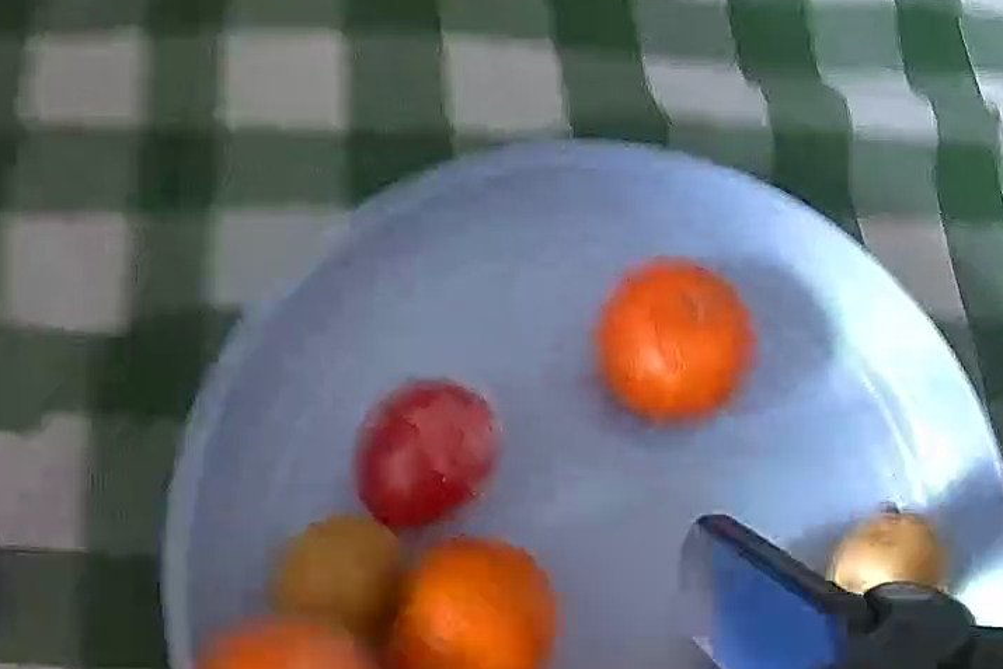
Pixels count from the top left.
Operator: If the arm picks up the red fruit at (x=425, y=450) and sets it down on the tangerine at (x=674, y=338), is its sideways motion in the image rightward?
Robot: Yes.
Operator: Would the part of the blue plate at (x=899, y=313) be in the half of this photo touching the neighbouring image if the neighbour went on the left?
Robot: No.
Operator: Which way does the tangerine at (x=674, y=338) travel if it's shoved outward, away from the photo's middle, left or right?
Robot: Right.
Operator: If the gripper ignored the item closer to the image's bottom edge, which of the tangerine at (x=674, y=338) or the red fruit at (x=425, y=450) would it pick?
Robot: The tangerine.
